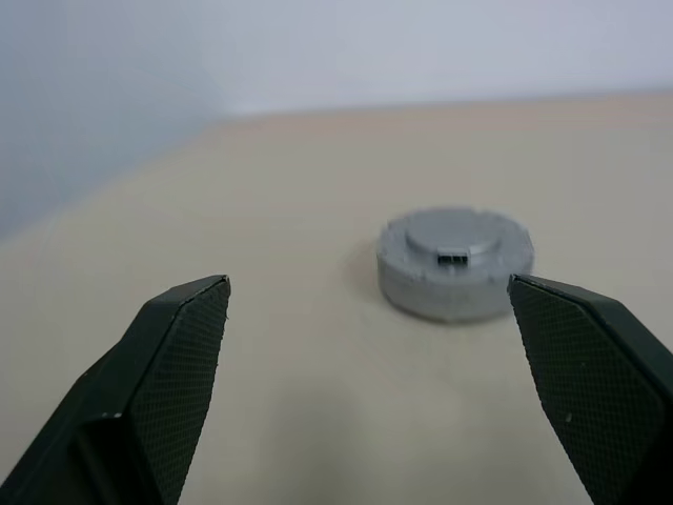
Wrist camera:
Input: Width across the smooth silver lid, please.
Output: The smooth silver lid: about 7.4 centimeters.
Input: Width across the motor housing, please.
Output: The motor housing: about 7.4 centimeters.
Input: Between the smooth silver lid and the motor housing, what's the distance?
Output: Looks like 3.4 centimeters.
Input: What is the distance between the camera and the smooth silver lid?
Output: 20.9 centimeters from the camera.
